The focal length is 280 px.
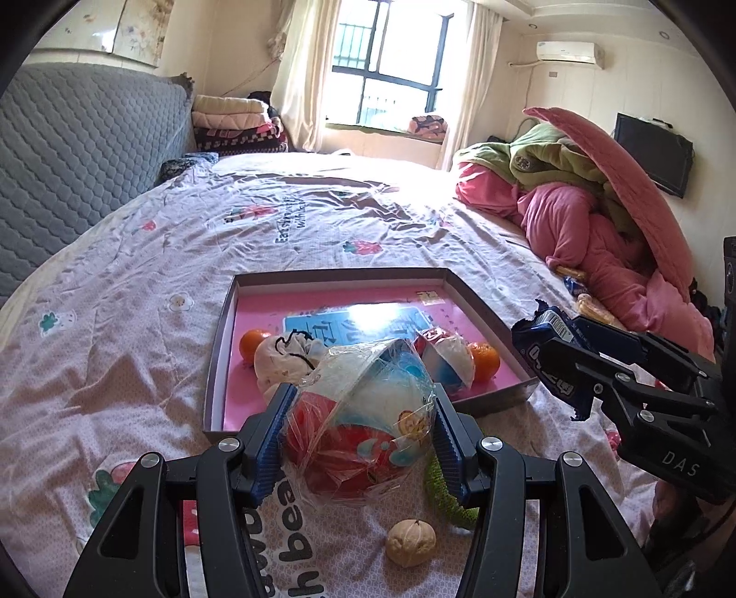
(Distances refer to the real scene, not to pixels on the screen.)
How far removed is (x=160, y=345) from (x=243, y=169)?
1034 mm

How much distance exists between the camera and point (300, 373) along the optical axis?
188 millimetres

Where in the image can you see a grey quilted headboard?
(83, 152)

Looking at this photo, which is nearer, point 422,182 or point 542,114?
point 542,114

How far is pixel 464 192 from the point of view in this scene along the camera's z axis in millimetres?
912

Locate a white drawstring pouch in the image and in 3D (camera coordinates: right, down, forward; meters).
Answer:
(285, 359), at (-0.056, 0.032, 0.197)

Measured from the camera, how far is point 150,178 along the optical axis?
0.81m

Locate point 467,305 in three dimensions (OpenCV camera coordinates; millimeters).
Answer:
(139, -14, 361)

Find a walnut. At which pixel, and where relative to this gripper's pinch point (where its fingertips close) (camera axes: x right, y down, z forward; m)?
(411,542), offset (0.029, 0.104, 0.000)

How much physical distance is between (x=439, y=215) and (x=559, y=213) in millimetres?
327

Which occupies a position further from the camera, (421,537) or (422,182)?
(422,182)

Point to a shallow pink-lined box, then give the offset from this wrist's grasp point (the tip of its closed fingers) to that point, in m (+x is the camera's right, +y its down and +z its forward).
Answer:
(221,349), offset (-0.133, -0.003, 0.111)

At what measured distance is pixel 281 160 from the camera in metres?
1.23

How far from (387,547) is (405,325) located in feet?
0.78

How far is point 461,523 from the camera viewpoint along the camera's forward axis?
0.479 ft

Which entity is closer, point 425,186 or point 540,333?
point 540,333

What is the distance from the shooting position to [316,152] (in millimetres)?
2301

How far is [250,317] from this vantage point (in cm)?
31.0

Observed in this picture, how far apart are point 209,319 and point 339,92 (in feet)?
11.41

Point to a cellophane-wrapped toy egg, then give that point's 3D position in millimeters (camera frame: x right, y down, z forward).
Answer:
(363, 414), at (0, 31, 86)

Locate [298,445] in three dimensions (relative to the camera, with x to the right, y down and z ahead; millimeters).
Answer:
(-22, 43, 86)

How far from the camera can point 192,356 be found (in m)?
0.25
